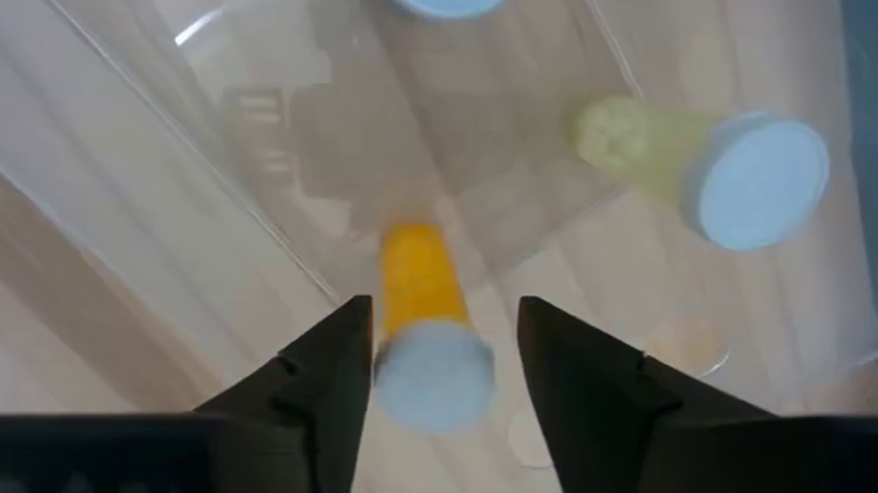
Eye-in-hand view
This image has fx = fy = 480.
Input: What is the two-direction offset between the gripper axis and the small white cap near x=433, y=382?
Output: 0.005 m left / 0.011 m down
